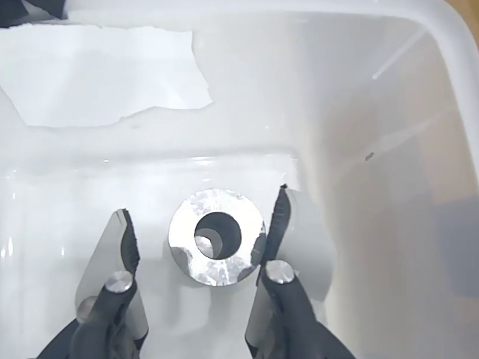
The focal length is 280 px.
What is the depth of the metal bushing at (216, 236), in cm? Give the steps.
Physical span ≈ 3.7 cm
Edge pixels: (203, 283), (230, 191)
Apparent span = √((230 - 203)² + (283 - 191)²) = 96 px
Depth = focal length · physical span / apparent span = 280 · 3.7 / 96 = 10.8 cm
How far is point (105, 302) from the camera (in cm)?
8.2
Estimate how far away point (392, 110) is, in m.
0.099
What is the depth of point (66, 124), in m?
0.126
